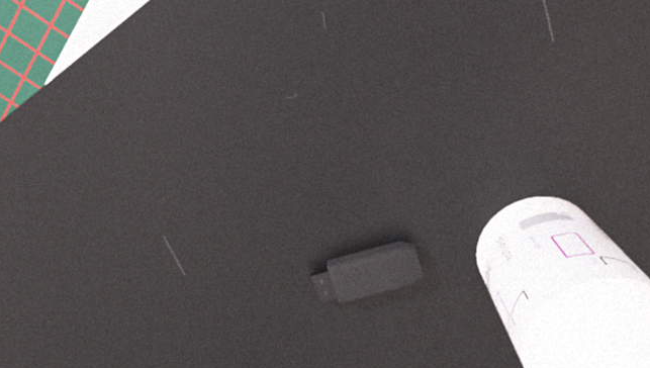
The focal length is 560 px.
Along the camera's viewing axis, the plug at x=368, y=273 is 238 mm out.
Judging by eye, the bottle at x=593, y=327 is 161 mm from the camera.
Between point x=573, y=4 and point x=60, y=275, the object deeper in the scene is point x=60, y=275.
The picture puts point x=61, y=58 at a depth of 219 mm.
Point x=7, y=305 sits 260 mm from the camera.
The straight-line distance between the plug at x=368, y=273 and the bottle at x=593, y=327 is 97 mm.
